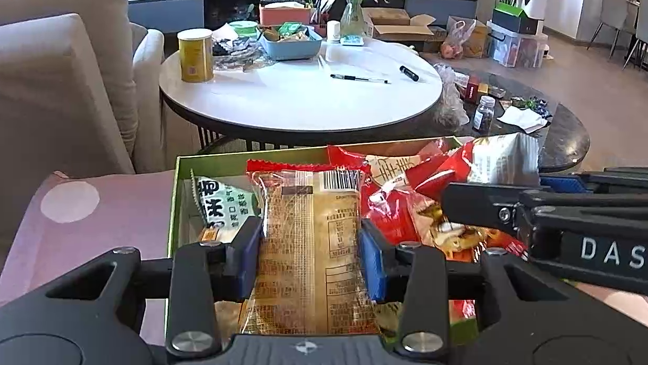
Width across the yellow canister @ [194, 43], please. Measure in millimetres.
79 mm

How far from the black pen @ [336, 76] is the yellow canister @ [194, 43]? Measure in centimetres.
35.6 cm

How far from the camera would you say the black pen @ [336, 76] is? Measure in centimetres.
96.6 cm

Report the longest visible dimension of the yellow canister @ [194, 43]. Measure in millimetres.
128 mm

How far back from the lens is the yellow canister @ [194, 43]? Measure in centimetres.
87.9 cm

